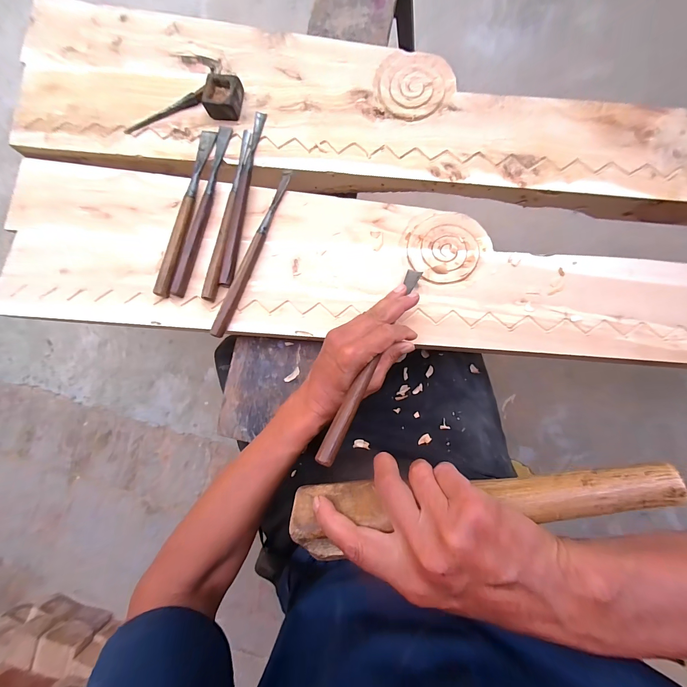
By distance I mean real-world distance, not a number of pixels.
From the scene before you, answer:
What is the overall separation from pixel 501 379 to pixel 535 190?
0.672 metres

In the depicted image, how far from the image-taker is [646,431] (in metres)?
0.918

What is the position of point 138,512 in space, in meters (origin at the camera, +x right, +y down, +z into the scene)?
(-0.687, 0.566, 1.029)

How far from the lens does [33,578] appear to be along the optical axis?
1.049m

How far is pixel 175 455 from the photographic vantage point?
102.0cm

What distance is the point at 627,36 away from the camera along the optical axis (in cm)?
104.1

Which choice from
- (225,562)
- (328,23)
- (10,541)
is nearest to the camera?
(225,562)

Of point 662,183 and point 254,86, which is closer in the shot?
point 662,183

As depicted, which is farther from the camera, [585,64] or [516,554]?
[585,64]

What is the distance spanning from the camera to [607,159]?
403 mm

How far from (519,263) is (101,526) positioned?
1396 millimetres

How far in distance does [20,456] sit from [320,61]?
1451 millimetres

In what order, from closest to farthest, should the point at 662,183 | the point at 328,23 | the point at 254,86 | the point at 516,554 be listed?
the point at 516,554 → the point at 662,183 → the point at 254,86 → the point at 328,23

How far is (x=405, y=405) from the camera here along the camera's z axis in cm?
49.3

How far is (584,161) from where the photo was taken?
408 mm

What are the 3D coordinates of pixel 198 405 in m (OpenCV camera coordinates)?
(-0.491, 0.210, 1.041)

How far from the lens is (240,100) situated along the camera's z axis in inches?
17.60

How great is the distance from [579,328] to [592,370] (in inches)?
29.37

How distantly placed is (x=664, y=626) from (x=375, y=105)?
0.587 meters

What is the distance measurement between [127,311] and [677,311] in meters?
0.729

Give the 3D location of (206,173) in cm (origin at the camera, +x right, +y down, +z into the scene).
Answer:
(-20.1, -24.9, 45.0)

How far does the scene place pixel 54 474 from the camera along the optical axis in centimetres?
106.8
